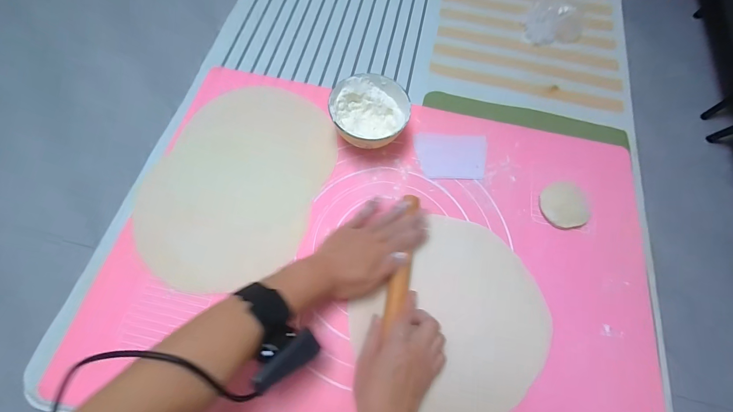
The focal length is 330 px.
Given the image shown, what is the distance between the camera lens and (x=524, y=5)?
631mm

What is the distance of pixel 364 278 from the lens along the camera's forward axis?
379 mm

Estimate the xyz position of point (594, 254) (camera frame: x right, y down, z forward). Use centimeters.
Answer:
(32.4, 6.9, 46.7)

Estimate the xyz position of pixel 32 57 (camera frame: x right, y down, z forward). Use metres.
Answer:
(-1.111, -0.493, 1.090)

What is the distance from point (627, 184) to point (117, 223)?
747 mm

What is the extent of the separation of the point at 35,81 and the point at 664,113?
6.980 ft

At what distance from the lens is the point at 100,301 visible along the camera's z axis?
0.403 meters

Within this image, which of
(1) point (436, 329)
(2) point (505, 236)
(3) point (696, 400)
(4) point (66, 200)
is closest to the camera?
(1) point (436, 329)

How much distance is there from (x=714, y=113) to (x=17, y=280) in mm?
2699

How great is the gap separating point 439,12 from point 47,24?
4.223 ft

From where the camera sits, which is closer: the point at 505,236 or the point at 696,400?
the point at 505,236

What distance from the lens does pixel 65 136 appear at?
3.912 ft

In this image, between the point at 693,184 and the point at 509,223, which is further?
the point at 693,184

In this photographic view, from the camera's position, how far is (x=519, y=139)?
0.536 meters

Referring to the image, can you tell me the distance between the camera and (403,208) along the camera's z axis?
437mm

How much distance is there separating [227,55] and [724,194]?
143.0 cm

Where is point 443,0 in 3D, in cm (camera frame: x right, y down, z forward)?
(15.1, -40.5, 64.6)

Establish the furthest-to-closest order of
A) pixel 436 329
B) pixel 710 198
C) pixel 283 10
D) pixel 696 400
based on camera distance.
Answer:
pixel 710 198
pixel 696 400
pixel 283 10
pixel 436 329

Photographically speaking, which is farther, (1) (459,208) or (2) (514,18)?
(2) (514,18)

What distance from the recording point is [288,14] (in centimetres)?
62.5

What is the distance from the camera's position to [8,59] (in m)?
1.063

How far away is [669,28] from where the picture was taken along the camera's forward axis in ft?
4.464

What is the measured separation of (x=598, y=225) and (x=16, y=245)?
1934 mm
